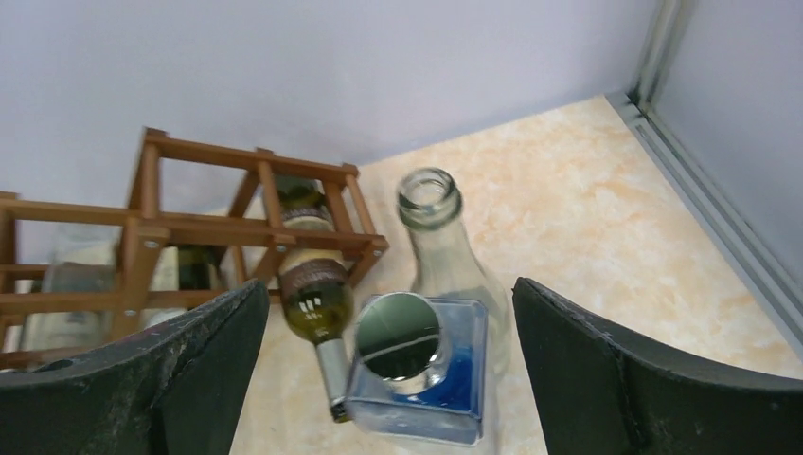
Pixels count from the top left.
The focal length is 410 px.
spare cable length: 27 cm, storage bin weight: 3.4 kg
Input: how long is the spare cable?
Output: 27 cm
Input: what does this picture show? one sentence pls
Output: A gripper's dark fingers reach over a light wood-look surface with a wooden rack of bottles, a clear glass bottle and a clear block-like object with a round opening.
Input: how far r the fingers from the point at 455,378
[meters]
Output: Approximately 0.053m
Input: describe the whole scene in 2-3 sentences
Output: A brown wooden rack holding bottles stands on the left of a pale wood-look surface, against a plain light wall. Near the middle there's an upright clear glass bottle, with a transparent and blue object with a round opening in front of it. Two dark gripper fingers come in from the bottom corners.
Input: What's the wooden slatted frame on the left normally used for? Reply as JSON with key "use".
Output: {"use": "holding and storing bottles"}
